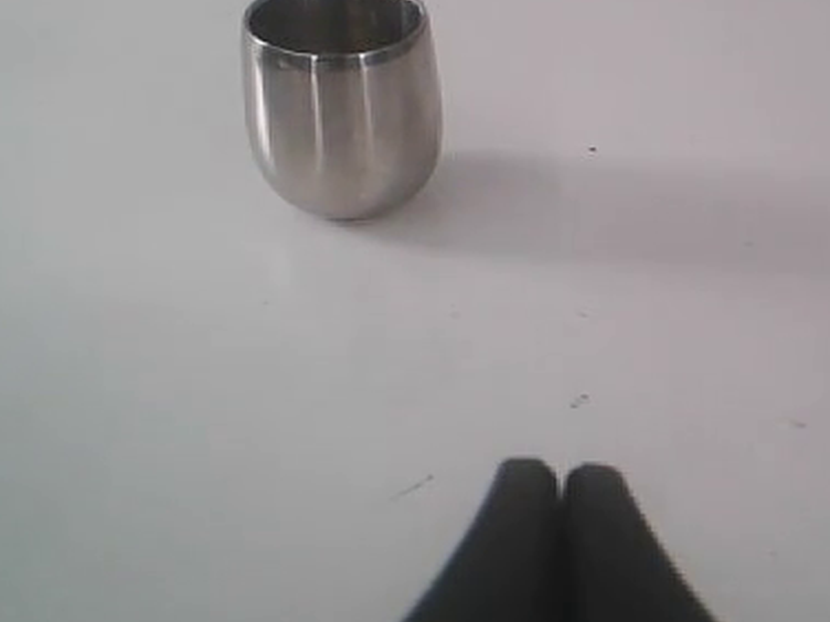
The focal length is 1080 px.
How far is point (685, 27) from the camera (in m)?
0.592
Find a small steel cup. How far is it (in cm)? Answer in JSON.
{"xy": [325, 126], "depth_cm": 39.8}
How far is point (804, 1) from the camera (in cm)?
62.4
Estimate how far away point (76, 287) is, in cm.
39.9
